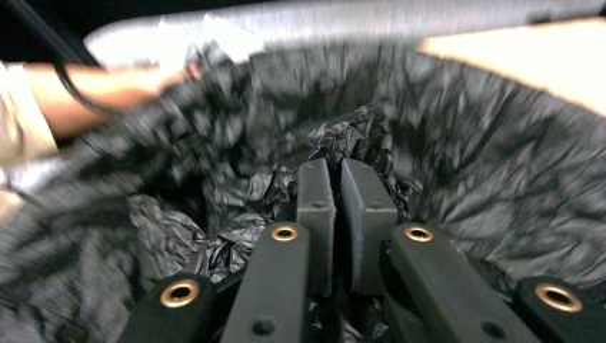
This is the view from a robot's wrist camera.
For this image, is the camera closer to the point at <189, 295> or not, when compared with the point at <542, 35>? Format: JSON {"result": true}
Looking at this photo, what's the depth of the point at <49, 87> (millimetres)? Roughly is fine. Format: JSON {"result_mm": 424}
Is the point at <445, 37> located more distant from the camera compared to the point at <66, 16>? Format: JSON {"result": false}
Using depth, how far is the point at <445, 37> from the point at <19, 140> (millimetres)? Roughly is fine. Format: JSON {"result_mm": 649}
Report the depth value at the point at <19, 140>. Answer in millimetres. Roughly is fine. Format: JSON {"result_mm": 429}
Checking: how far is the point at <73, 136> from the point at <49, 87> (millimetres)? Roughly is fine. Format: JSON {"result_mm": 72}
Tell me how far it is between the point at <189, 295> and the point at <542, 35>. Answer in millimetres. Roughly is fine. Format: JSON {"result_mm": 614}
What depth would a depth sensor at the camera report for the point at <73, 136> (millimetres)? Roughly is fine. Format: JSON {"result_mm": 456}
